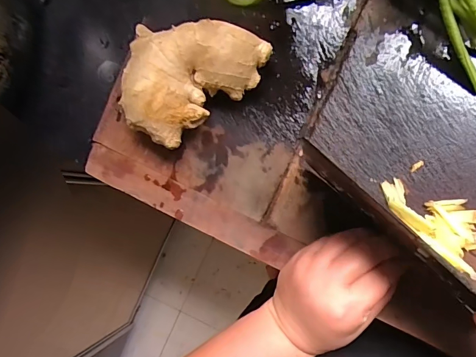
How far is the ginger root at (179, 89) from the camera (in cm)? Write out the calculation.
Endpoints: (121, 79), (260, 79)
True size ~ 10.5 cm
Apparent size = 260 - 121 = 139 px
Focal length ~ 380 px
Distance = focal length * true size / apparent size = 380 * 10.5 / 139 = 28.7 cm
